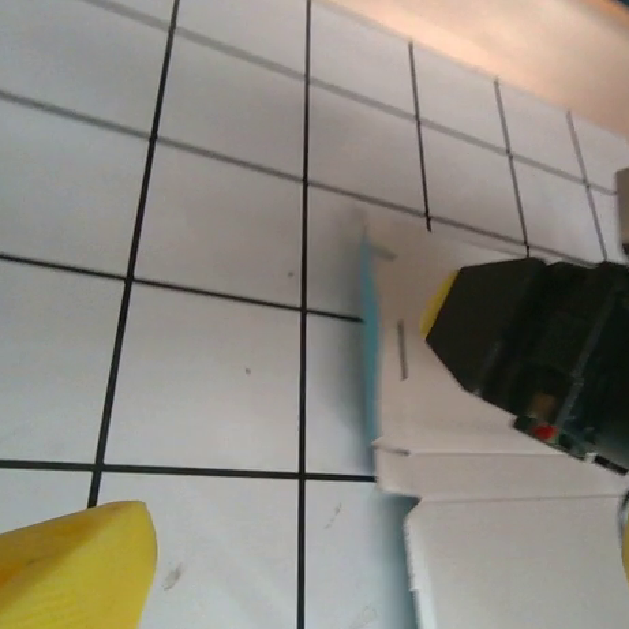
Query: gap between jaw tips and the box at (491, 560)? In m, please.
Result: 0.263
